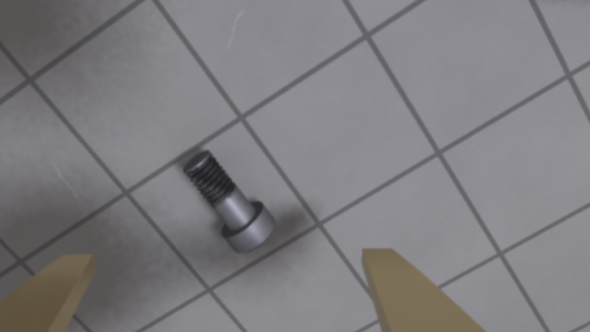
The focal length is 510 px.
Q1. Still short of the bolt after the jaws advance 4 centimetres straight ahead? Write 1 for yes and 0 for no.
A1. 0

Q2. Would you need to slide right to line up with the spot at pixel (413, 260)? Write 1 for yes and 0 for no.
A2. 1

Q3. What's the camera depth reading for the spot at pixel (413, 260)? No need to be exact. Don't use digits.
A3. Seventeen centimetres

